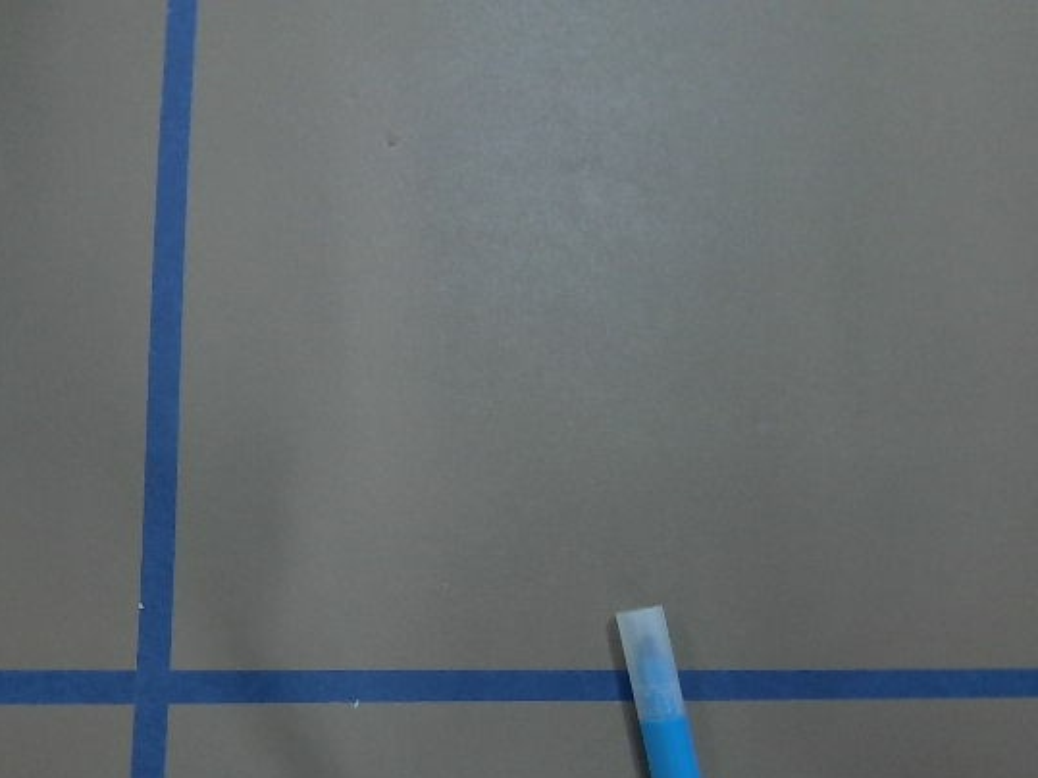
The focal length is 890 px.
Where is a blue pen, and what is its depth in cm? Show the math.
Position in the image: (642, 626)
Edge pixels: (649, 773), (696, 763)
Size in the image = sqrt((696 - 649)^2 + (773 - 763)^2) = 48 px
Real size: about 1.5 cm
Depth = focal length * real size / size in the image = 890 * 1.5 / 48 = 27.8 cm
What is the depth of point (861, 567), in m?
0.314
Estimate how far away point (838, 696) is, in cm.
30.6
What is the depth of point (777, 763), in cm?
29.9
